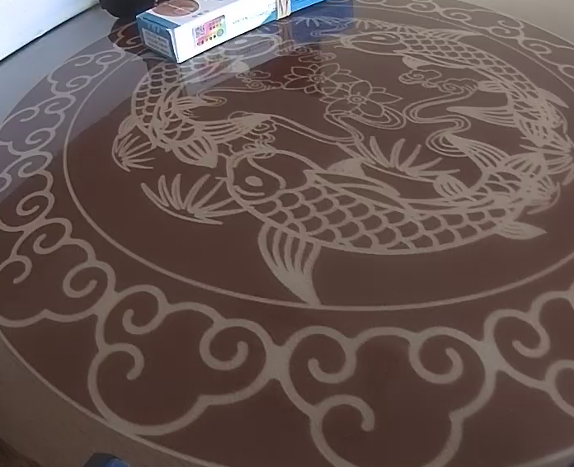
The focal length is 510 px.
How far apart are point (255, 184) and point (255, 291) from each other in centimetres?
5.0

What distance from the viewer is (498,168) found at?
0.183 meters

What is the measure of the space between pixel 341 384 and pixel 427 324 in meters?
0.031

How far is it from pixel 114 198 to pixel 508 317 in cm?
14.6

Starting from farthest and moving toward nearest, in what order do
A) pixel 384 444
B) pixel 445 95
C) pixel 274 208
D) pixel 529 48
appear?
1. pixel 529 48
2. pixel 445 95
3. pixel 274 208
4. pixel 384 444

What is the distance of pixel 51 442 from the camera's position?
0.394 ft

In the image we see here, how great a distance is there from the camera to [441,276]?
0.148m

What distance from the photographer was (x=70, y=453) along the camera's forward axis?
118mm

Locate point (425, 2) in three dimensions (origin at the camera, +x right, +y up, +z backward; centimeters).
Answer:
(9.1, 16.4, -31.9)

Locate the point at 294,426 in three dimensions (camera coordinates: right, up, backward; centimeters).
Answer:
(0.1, -4.7, -11.9)

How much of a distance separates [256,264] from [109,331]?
50 mm

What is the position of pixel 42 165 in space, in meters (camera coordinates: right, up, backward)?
(-0.112, 0.034, -0.214)

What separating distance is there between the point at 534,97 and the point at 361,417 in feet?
0.603

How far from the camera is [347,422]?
11.8 cm

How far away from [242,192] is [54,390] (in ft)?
0.305

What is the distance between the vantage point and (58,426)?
0.405ft

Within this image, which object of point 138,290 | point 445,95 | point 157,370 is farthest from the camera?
point 445,95

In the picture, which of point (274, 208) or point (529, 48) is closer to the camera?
point (274, 208)

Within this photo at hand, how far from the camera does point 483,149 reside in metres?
0.192

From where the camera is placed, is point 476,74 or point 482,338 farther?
point 476,74

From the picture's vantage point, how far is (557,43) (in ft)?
0.892

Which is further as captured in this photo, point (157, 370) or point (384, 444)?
point (157, 370)

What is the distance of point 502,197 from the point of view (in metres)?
0.171
